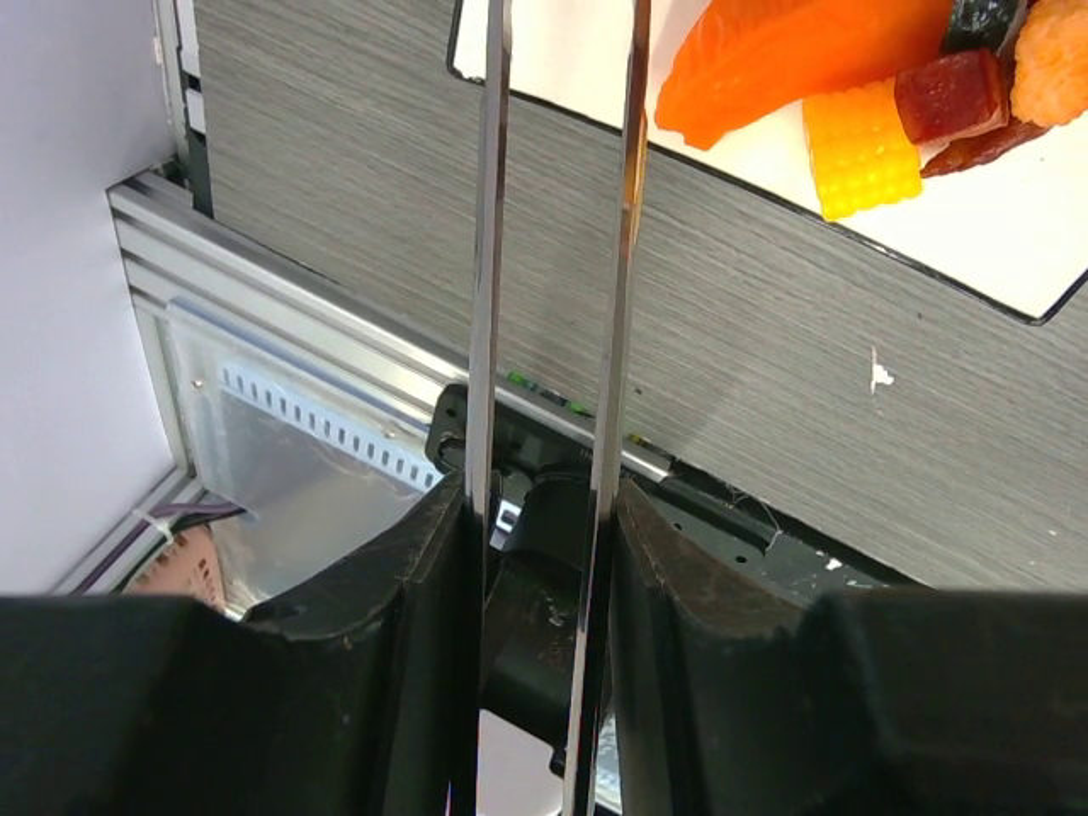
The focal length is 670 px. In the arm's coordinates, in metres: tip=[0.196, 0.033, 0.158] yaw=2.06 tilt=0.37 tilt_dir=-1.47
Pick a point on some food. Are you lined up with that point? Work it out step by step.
Food: at (867, 165)
Where the gripper would land: (672, 205)
Gap right in the picture: about 0.057 m
Gap up in the picture: about 0.042 m
Picture right, in the arm's axes = (cos(yaw), sin(yaw)) = (cos(2.06), sin(2.06)) = (-0.470, 0.883)
Picture up, in the arm's axes = (-sin(yaw), cos(yaw)) = (-0.883, -0.470)
Move = gap right * picture right + gap up * picture up = 0.057 * (-0.470, 0.883) + 0.042 * (-0.883, -0.470) = (-0.064, 0.031) m
Goal = tip + move = (0.196, 0.033) + (-0.064, 0.031) = (0.132, 0.064) m
Length of the move = sqrt((-0.064)^2 + 0.031^2) = 0.071 m
Lined up (within 0.02 m)? 0.071 >= 0.02, so no
